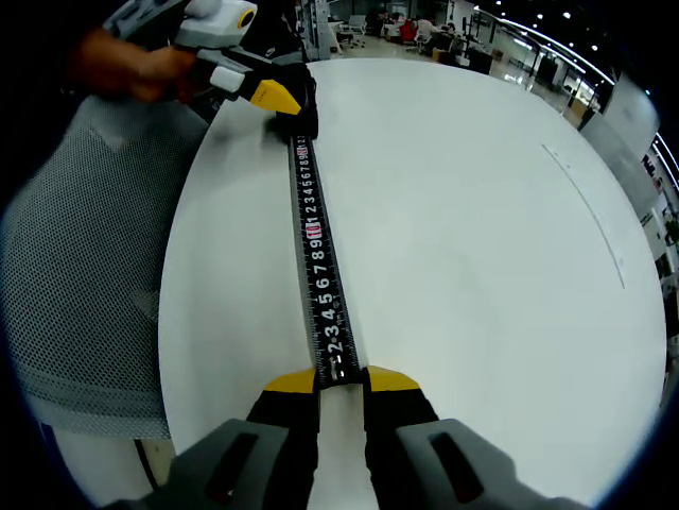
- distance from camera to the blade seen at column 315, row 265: 13.8 cm
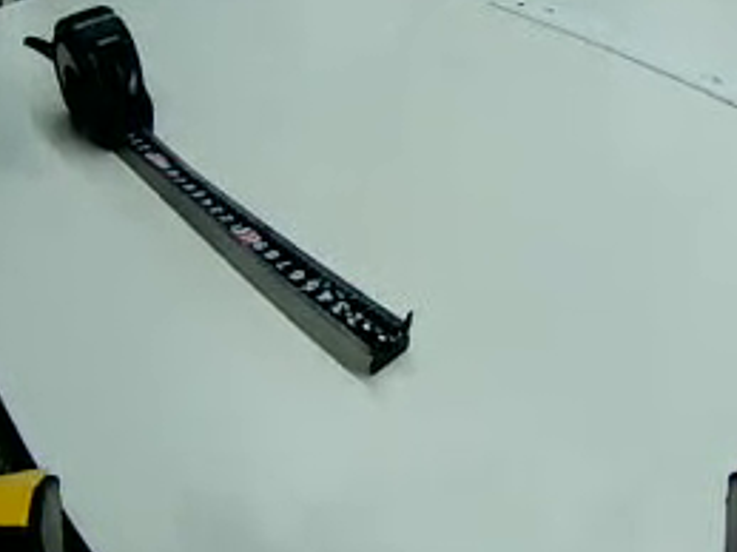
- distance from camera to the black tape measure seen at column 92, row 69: 34.8 cm
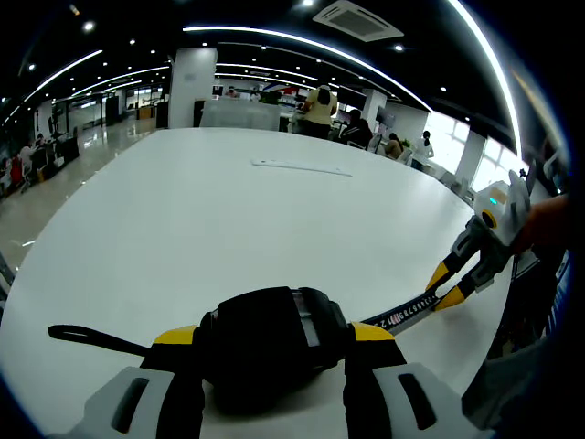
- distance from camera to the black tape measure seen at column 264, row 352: 7.1 cm
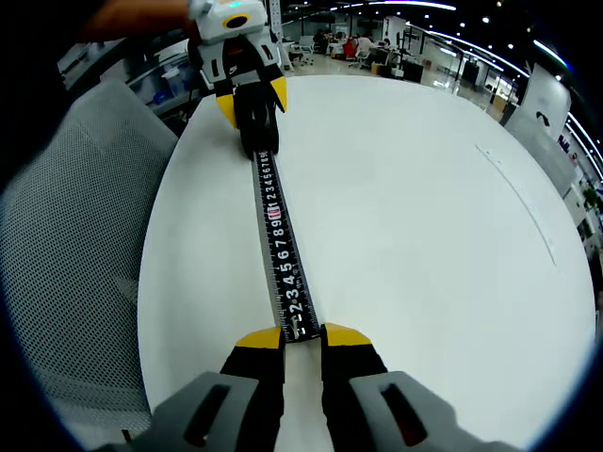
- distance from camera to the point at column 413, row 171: 21.1 cm
